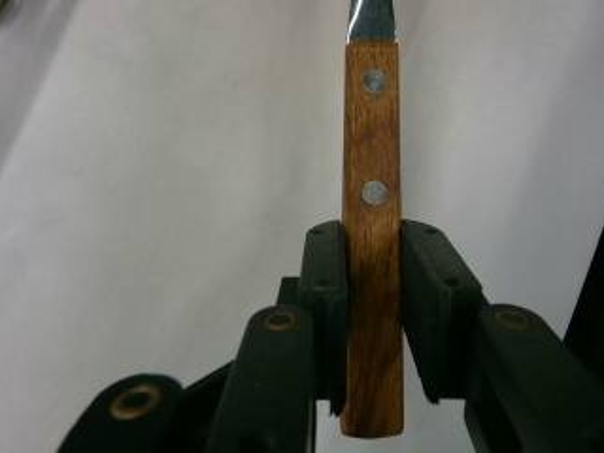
(1) Figure out the depth difference between the surface at (234, 225) and the closer wooden riveted handle at (372, 189)
Report lengths in inches.
Solution: around 2.5 inches
(2) Does the surface at (531, 116) or the surface at (423, 251) sit farther from the camera?
Solution: the surface at (531, 116)
(3) Range to the surface at (308, 34) in inches?
Solution: around 6.2 inches
(4) 3.8 inches — is the surface at (108, 316) closer than that to the camera?
Solution: no
(5) Can you tell how far the surface at (0, 416) is from the camera in inches?
Solution: around 6.0 inches
(6) What's the distance between the surface at (531, 116) and the wooden riveted handle at (372, 189) in inches?
Solution: around 3.8 inches
